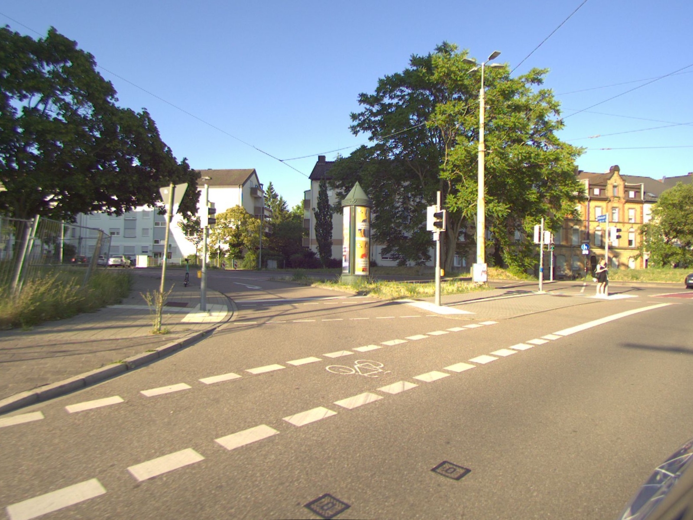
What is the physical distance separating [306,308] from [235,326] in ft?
12.3

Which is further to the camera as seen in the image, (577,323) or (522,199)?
(522,199)

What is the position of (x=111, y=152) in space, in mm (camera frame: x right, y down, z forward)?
(-12029, -5286, 21281)

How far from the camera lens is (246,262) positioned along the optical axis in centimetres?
5953

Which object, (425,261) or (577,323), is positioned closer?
(577,323)

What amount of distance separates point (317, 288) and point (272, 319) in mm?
9741

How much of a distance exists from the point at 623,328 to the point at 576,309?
311cm

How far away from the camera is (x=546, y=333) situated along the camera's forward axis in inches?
342

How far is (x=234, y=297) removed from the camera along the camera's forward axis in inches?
625

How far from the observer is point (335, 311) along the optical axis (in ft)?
39.8

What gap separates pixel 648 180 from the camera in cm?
6928

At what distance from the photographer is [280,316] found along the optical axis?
11.1m

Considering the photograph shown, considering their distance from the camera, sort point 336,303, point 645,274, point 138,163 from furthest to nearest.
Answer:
1. point 645,274
2. point 138,163
3. point 336,303

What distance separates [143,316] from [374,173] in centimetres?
3183

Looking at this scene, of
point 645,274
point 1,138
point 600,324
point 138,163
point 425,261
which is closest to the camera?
point 600,324

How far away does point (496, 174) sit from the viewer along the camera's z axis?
3646 cm

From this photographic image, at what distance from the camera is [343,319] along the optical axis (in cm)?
1040

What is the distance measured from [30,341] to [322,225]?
38219mm

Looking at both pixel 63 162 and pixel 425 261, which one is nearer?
pixel 63 162

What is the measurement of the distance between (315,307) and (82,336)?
275 inches

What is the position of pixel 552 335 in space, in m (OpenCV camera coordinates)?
(3.97, 1.40, 8.55)

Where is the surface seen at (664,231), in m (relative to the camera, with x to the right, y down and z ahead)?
(38.48, -3.34, 54.34)

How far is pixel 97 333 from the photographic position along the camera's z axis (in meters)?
7.46
